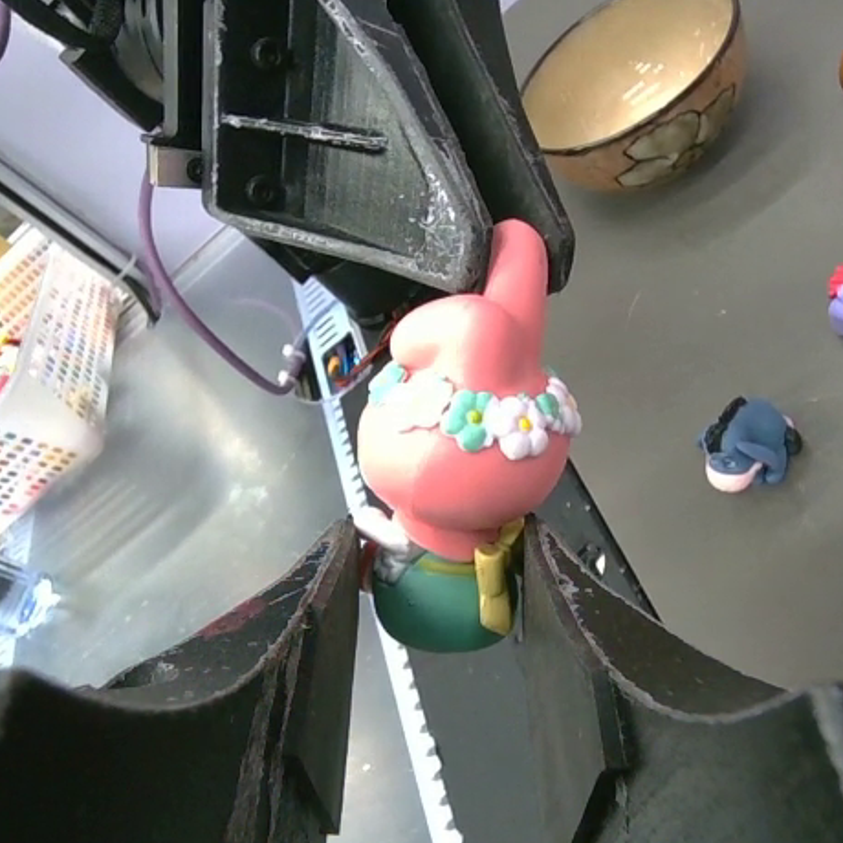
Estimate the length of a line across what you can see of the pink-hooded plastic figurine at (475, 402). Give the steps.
Real size ≈ 8.2 cm
Edges: (395, 639), (535, 231)
Size in pixels = sqrt((535 - 395)^2 + (639 - 231)^2) = 431 px
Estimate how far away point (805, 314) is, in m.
0.325
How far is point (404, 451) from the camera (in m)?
0.122
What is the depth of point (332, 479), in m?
0.456
